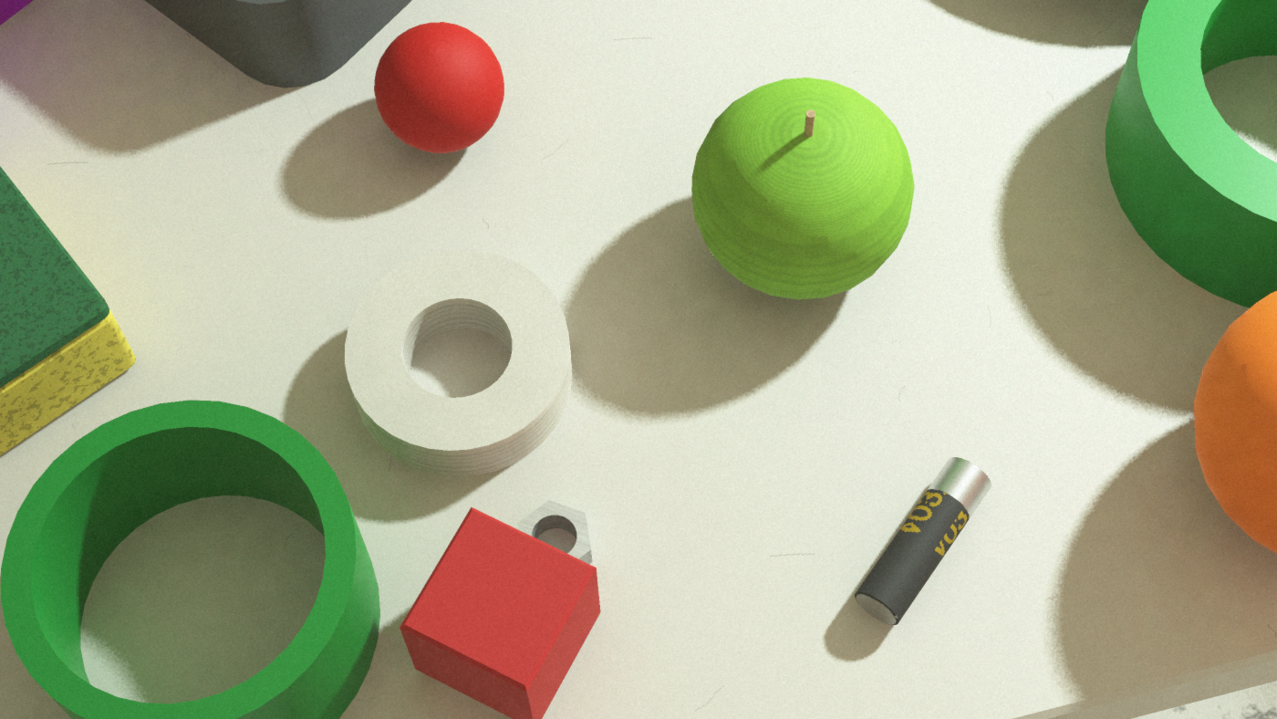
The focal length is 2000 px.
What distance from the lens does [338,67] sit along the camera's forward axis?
2.103ft

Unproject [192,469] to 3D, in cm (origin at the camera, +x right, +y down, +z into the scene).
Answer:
(-12.4, 3.1, 55.8)

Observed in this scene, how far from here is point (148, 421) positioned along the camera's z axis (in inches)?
21.06

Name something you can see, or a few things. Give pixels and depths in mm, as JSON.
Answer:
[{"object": "ball", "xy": [439, 88], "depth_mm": 595}, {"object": "battery", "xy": [923, 540], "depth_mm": 552}]

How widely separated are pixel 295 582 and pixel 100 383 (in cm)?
8.6

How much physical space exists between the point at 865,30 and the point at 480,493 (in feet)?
0.654

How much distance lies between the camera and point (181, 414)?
1.757 feet

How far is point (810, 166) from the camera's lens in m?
0.555

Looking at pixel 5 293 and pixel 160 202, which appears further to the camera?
pixel 160 202

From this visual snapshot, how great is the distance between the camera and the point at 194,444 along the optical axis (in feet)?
1.786

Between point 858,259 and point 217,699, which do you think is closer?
point 217,699

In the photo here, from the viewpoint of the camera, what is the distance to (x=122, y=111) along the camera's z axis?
636 millimetres

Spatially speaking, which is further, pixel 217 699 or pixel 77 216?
pixel 77 216

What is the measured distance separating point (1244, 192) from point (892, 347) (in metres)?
0.109

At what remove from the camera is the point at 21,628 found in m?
0.510

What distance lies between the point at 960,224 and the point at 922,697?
0.493 ft

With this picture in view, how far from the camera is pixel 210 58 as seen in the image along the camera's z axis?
0.644 metres

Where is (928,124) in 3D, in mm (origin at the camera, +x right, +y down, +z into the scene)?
(91, -74, 629)
